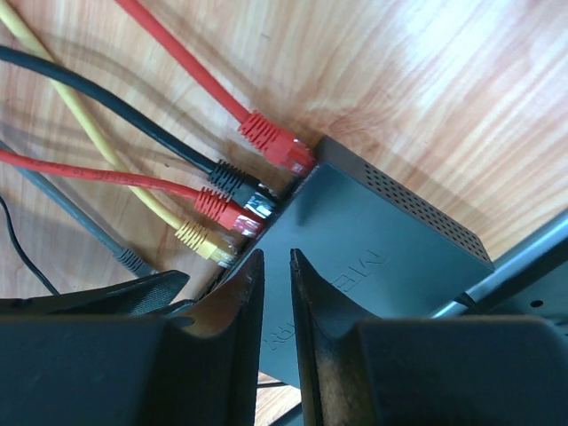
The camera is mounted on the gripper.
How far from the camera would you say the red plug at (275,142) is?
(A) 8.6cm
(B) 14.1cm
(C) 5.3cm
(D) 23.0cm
(B) 14.1cm
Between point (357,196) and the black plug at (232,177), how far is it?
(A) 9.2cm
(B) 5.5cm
(B) 5.5cm
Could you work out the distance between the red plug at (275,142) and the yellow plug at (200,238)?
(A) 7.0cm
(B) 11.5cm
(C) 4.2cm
(A) 7.0cm
